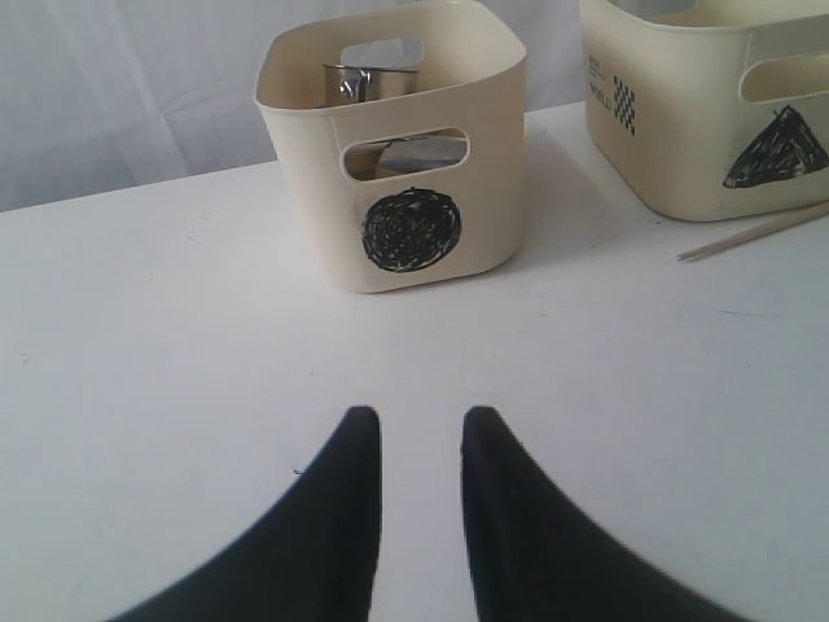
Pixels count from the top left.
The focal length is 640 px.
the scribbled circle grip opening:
6.9 cm
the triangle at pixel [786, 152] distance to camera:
44.5 cm
